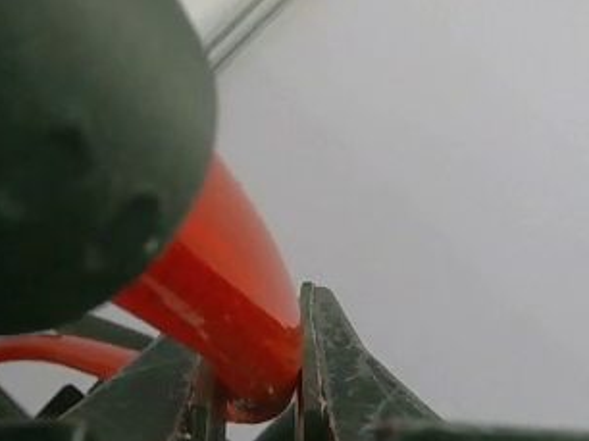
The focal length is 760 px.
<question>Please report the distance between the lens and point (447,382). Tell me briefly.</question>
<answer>About 0.715 metres from the camera.</answer>
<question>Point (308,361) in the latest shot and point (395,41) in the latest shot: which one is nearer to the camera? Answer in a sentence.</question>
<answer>Pretty sure it's point (308,361) in the latest shot.</answer>
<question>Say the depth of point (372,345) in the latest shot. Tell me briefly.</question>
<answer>Roughly 0.741 metres.</answer>
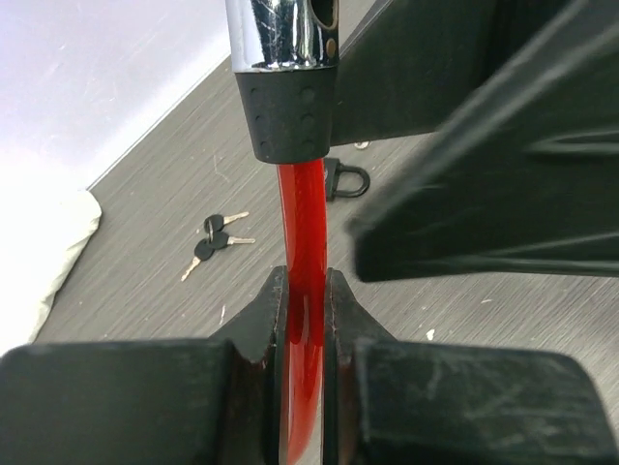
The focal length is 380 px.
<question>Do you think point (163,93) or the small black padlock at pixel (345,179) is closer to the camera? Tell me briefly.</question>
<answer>Looks like the small black padlock at pixel (345,179).</answer>
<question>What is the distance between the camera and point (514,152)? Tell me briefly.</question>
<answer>Approximately 0.061 metres.</answer>
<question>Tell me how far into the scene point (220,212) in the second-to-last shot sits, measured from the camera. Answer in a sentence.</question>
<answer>It's 0.078 metres away.</answer>
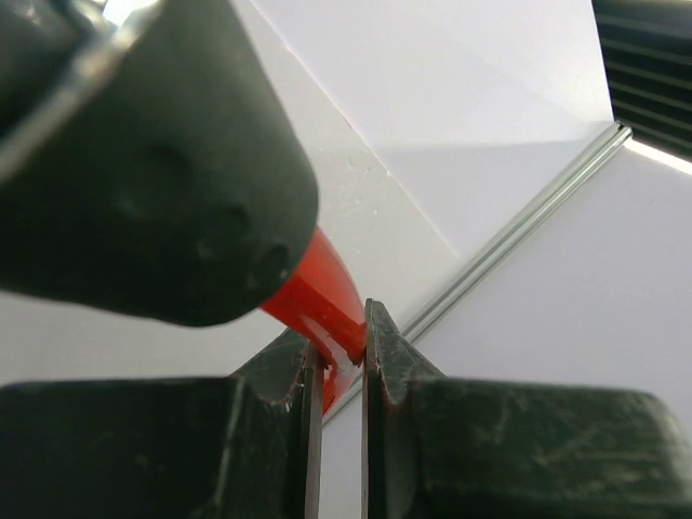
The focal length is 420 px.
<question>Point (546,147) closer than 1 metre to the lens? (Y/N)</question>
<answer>Y</answer>
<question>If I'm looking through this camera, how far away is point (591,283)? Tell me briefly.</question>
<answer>Maybe 0.666 metres.</answer>
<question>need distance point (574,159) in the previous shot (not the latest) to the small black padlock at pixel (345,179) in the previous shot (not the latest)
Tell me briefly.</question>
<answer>Straight line: 0.412 metres.</answer>
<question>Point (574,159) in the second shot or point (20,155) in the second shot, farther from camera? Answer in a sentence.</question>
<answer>Point (20,155) in the second shot, it's more distant.</answer>
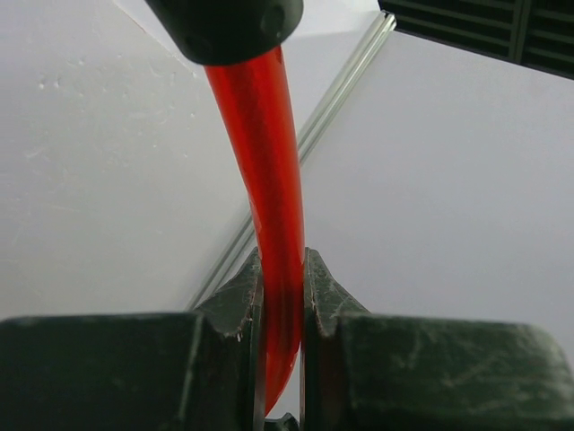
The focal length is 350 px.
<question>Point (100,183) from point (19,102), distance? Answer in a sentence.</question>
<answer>It's about 0.138 metres.</answer>
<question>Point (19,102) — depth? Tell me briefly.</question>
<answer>Estimated at 0.377 metres.</answer>
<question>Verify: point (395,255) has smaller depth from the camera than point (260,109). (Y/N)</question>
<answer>N</answer>
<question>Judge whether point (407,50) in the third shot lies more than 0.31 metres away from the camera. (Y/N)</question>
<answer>Y</answer>
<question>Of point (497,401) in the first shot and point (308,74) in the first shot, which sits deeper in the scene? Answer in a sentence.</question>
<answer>Point (308,74) in the first shot is further away.</answer>
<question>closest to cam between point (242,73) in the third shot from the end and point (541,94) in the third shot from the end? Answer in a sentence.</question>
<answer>Point (541,94) in the third shot from the end sits closer.</answer>
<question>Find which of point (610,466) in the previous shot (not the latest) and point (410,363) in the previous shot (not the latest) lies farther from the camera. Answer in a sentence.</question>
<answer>Point (410,363) in the previous shot (not the latest) is further.</answer>
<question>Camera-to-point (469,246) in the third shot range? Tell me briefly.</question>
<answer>Close to 0.747 metres.</answer>
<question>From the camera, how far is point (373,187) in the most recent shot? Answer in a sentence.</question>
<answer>It's about 0.677 metres away.</answer>
